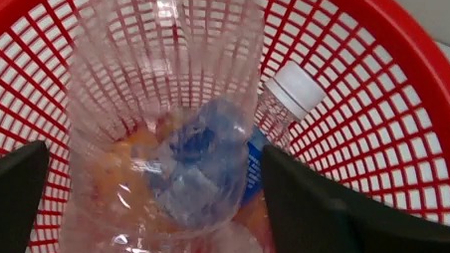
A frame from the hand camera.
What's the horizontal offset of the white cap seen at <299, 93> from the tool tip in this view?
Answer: That's 0.085 m right.
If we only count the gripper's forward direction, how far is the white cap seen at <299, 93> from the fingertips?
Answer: The white cap seen at <299, 93>: 0.077 m.
